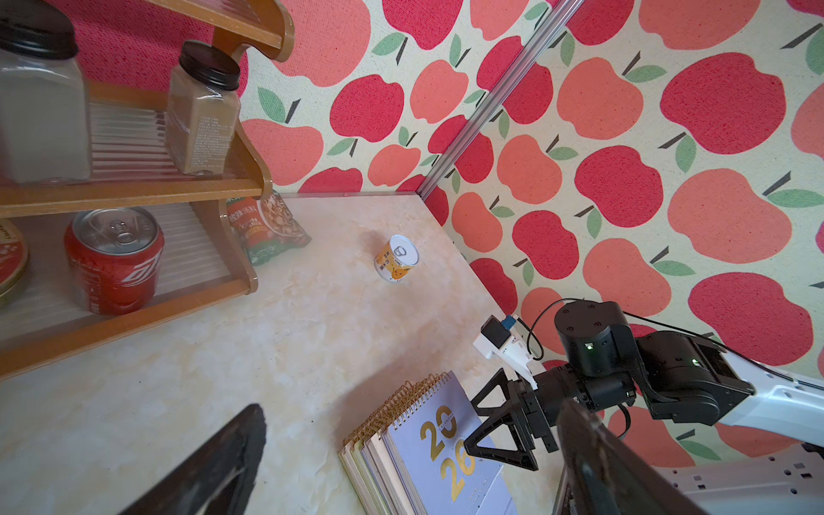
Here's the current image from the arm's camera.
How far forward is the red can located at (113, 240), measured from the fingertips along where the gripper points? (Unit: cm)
16.3 cm
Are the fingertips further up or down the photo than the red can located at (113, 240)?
down
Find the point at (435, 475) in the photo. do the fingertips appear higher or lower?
higher
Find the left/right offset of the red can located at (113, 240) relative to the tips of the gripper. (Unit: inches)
left 9.9 in
